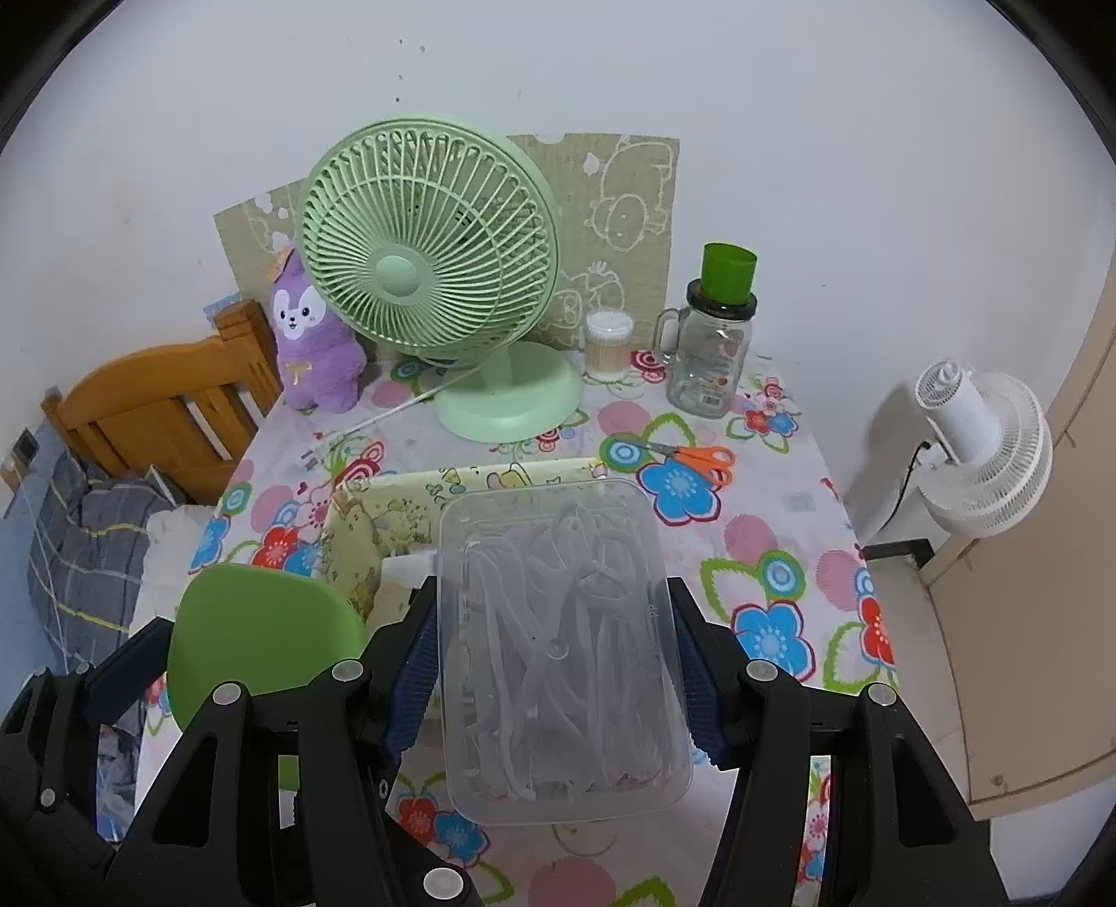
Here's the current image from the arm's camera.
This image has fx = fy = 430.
Seen from the camera, does reaching the green desk fan at pixel (446,278) from its left put the hand between the green cup at pixel (728,275) and the green desk fan at pixel (446,278)? Answer in JSON.
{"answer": "no"}
Stretching a string straight from the camera to each, which of the green desk fan at pixel (446,278) or the purple plush at pixel (314,348) needs less string? Answer in JSON.
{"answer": "the green desk fan"}
If a caption for this image read 'the purple plush at pixel (314,348) is on the right, the cotton swab jar at pixel (609,345) is on the left', would the caption contain an error? Answer in JSON.
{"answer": "yes"}
Suppose a bug flipped the camera feed horizontally. Would the green cup at pixel (728,275) then show up to the left or right of the purple plush at pixel (314,348)? Answer in JSON.
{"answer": "left"}
If the image were cropped to keep only x >= width / 2, would the part of the bin at pixel (363,529) be cut out? Answer in JSON.
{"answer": "yes"}
